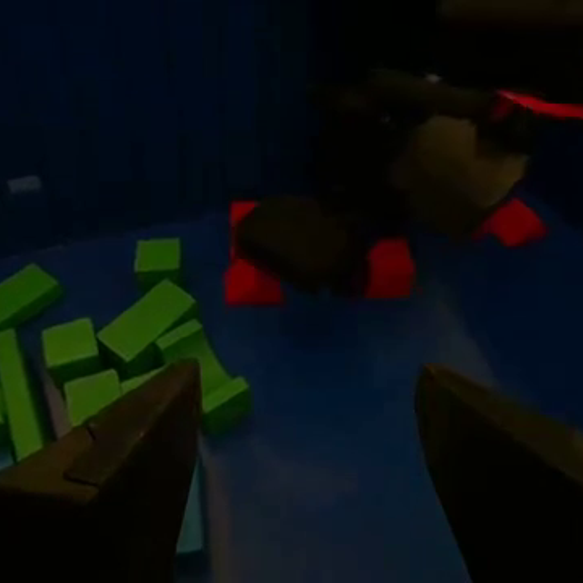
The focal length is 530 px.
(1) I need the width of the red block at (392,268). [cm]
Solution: About 3.2 cm across.
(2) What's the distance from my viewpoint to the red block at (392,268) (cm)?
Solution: Maybe 36.3 cm.
